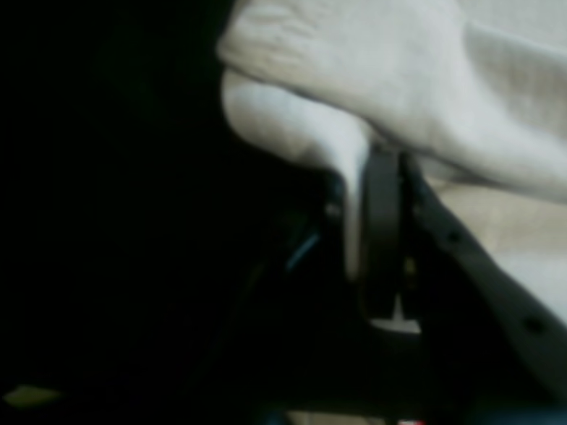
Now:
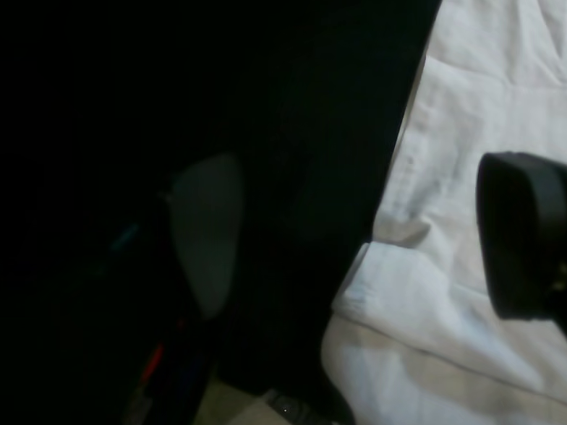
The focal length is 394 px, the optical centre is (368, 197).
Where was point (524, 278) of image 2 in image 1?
on the gripper
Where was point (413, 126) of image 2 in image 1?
out of view
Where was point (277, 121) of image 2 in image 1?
out of view
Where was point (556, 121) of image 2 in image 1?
out of view
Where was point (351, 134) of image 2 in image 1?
out of view
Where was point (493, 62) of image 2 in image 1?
out of view
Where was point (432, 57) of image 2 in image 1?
out of view
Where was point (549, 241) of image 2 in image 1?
on the gripper
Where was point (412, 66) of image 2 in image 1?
out of view
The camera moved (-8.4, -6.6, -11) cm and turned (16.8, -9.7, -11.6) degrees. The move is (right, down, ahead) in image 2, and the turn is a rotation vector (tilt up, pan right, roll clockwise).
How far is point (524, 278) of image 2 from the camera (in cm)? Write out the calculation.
Match in image 1: it moves with the camera, so can't triangulate
Depth by eye ≈ 8.0 cm
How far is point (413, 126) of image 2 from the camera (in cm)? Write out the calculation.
Match in image 1: out of view, so can't triangulate
Depth by eye ≈ 25.4 cm
